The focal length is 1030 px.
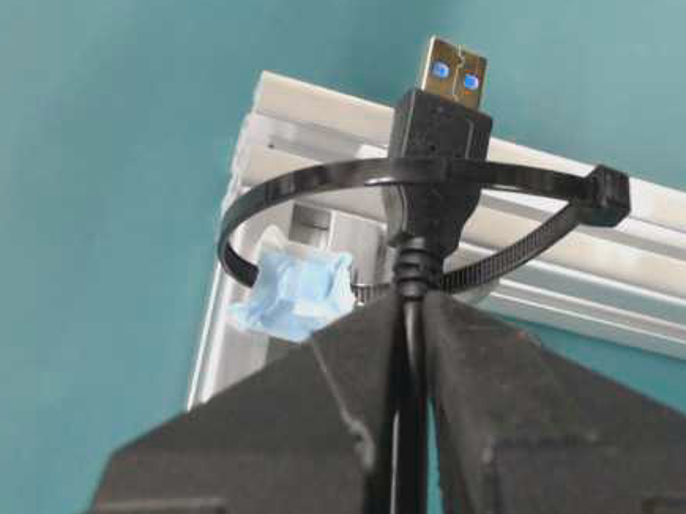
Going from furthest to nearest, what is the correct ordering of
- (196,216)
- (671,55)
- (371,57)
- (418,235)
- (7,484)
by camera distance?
(671,55)
(371,57)
(196,216)
(7,484)
(418,235)

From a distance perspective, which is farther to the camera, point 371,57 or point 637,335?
point 371,57

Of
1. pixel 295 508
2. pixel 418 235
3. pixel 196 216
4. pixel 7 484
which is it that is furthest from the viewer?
pixel 196 216

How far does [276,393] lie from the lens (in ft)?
0.318

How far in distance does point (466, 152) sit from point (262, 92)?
0.188ft

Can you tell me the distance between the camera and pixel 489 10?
0.883 ft

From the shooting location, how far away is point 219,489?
0.243 feet

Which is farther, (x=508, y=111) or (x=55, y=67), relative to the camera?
(x=508, y=111)

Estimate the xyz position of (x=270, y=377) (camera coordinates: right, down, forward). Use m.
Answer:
(-0.007, 0.012, 0.103)

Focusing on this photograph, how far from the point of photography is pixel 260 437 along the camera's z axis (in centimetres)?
8.2

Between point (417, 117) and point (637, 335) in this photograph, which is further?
point (637, 335)

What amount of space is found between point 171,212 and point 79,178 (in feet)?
0.066

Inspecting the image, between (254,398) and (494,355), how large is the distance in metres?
0.028

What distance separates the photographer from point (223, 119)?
9.23 inches

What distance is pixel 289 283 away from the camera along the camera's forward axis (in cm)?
18.5

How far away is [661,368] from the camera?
0.243 m

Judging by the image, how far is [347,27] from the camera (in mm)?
254

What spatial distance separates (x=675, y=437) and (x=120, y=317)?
0.147 m

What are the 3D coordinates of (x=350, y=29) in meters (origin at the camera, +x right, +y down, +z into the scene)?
(0.002, -0.056, 0.254)

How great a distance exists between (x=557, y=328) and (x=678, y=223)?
0.121ft

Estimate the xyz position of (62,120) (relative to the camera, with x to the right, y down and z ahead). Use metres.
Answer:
(-0.060, -0.029, 0.223)

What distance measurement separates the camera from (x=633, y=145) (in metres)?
0.266
